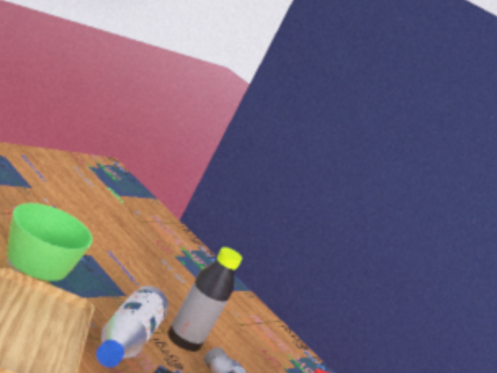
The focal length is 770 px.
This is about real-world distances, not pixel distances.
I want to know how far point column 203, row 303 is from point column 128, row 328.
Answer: 12.5 centimeters
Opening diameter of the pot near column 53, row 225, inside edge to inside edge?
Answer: 10.5 centimeters
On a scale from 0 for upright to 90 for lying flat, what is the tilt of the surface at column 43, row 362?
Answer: 90°
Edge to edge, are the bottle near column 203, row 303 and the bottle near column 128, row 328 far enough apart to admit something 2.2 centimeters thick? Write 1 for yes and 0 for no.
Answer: 0
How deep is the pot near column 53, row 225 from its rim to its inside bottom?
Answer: 5.5 centimeters
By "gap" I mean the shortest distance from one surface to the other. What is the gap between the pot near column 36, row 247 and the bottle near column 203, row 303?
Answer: 14.7 centimeters
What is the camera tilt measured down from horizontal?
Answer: 17°
